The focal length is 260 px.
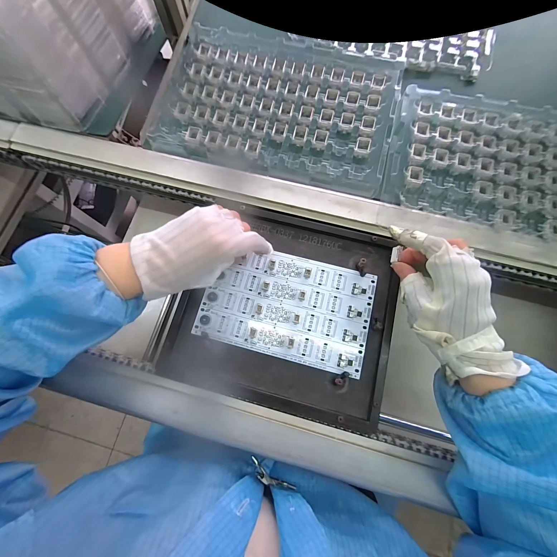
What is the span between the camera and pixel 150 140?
0.38 metres

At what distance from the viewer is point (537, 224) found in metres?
0.33

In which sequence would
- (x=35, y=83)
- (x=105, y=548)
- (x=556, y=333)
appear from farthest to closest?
(x=556, y=333) → (x=35, y=83) → (x=105, y=548)

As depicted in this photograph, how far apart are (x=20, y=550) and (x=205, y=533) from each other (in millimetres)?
113

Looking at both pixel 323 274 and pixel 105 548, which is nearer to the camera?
pixel 105 548

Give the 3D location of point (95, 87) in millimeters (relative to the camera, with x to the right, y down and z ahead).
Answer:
(-279, -291, 397)

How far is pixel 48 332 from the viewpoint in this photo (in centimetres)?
21.4

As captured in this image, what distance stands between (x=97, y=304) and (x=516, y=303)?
2.019 ft

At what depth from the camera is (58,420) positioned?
976 mm

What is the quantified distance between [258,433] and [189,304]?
0.17m

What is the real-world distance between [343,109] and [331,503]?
507 millimetres

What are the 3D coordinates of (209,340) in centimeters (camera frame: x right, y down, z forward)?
(-8.5, 7.7, 32.0)

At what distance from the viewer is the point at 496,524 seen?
235mm

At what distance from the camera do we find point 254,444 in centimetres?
28.2

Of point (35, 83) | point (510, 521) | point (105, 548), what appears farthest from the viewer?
point (35, 83)

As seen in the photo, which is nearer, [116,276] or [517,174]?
[116,276]

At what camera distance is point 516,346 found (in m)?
0.46

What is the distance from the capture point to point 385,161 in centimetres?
34.6

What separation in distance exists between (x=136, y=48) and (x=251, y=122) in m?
0.26

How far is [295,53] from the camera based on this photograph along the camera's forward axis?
39.7cm

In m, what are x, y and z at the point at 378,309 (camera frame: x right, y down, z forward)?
(0.124, 0.038, 0.323)

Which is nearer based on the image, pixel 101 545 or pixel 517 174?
pixel 101 545

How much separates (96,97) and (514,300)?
767 mm
